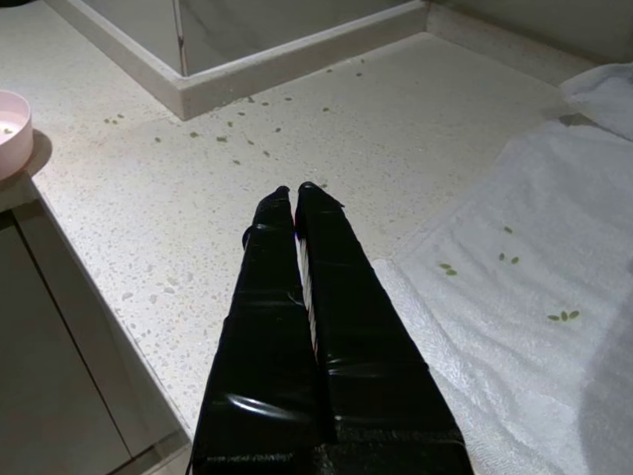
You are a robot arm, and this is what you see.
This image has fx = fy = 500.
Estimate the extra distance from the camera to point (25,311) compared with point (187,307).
Estimated 225 mm.

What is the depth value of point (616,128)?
Estimated at 542 mm.

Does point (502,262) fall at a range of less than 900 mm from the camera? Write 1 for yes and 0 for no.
1

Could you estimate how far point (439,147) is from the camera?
Depth: 549 mm.

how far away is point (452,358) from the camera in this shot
Depth: 352 mm.

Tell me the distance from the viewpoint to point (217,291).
I'd estimate 394 mm.

